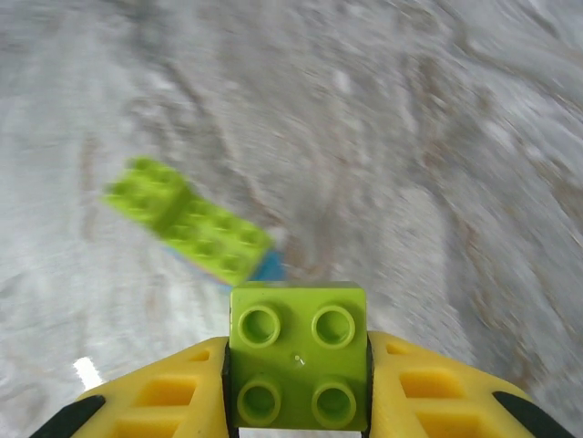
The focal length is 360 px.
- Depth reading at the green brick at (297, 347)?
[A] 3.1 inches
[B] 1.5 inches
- A
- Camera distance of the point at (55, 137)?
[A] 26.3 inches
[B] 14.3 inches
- B
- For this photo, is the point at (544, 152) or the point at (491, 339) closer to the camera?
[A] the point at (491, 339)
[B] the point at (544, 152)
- A
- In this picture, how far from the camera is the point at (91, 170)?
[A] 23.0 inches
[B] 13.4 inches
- B
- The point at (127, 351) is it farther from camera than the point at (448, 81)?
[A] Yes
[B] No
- B
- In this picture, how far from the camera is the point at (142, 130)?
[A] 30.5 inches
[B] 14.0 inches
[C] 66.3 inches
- B
